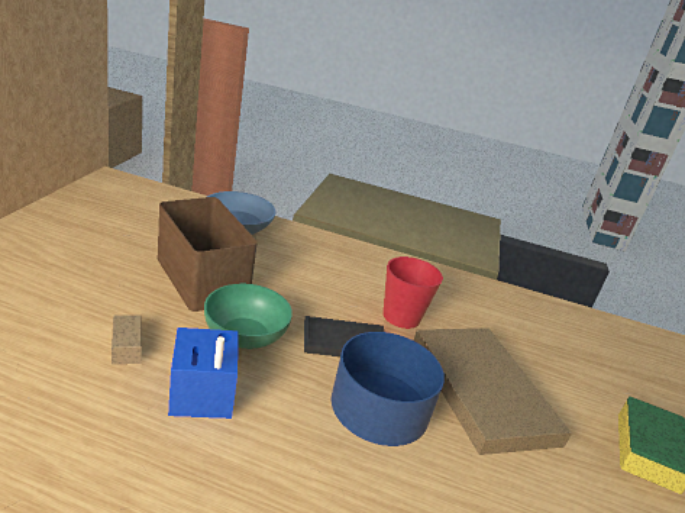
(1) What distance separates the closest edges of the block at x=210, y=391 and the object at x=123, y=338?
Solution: 4 cm
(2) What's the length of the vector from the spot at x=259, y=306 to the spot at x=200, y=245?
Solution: 19 cm
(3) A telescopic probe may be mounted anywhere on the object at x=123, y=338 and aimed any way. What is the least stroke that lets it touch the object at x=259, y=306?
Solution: 8 cm
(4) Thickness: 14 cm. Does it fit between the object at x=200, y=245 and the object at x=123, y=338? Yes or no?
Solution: no
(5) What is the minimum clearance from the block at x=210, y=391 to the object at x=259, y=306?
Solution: 2 cm
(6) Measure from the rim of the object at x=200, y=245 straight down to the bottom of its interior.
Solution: 9 cm
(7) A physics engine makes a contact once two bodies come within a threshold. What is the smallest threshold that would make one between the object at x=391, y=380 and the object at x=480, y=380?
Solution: 3 cm
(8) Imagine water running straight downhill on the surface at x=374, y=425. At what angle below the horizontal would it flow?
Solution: 90 degrees
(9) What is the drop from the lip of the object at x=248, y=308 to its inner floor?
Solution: 4 cm
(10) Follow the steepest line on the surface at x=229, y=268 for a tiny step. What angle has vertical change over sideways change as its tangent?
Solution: 90 degrees
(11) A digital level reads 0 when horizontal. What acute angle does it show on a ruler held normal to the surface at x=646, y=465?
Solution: 1 degree
